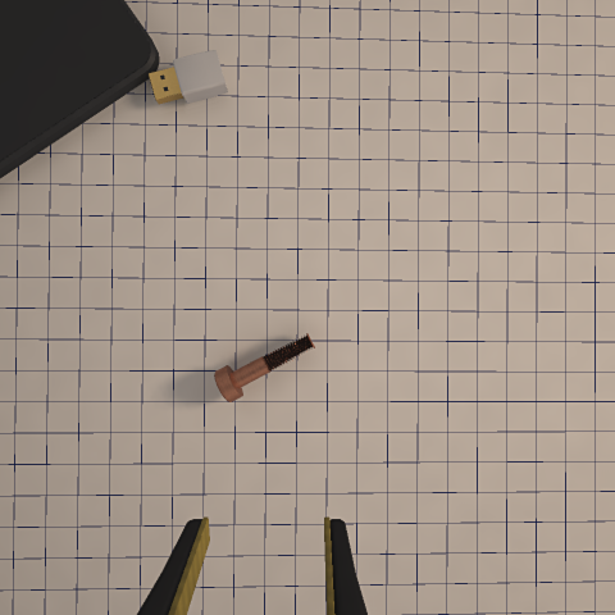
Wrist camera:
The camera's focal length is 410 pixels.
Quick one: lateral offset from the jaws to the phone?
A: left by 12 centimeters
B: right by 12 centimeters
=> A
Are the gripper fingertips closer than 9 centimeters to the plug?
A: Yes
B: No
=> B
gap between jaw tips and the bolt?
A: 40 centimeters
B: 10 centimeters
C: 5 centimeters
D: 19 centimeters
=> B
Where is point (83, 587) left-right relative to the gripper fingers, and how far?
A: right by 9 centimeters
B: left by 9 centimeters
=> B
